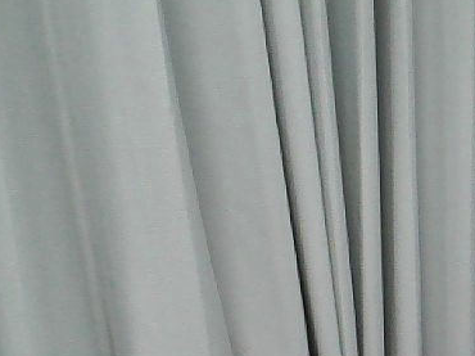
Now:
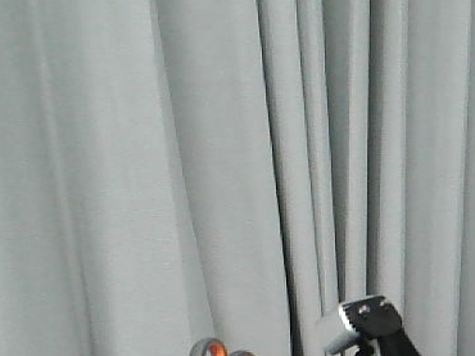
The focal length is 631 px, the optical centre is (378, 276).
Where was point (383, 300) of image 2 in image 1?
moved
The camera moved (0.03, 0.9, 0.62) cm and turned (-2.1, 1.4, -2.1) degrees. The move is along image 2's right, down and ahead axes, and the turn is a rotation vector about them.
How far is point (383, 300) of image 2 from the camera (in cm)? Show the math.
In image 1: it moved, so can't triangulate
Depth ≈ 39.2 cm
